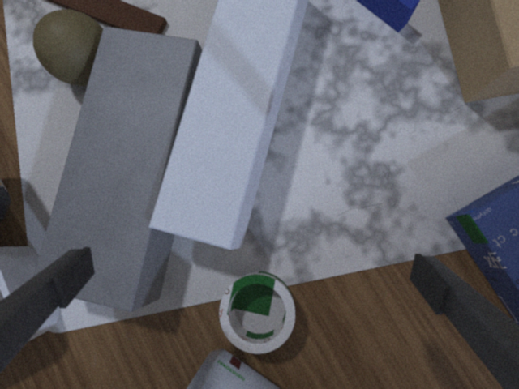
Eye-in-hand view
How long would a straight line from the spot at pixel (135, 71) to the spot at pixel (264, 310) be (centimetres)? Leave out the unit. 14
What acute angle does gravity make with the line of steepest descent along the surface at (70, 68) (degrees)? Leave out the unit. 26
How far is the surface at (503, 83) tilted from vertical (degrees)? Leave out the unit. 0
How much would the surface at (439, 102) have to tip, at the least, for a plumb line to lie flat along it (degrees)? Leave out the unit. 90
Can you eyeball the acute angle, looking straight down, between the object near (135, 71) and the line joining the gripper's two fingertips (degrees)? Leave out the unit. 79
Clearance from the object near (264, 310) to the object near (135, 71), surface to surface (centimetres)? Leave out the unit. 4
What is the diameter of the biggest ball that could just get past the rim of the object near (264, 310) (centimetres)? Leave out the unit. 3
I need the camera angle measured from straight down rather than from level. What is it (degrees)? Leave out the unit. 9
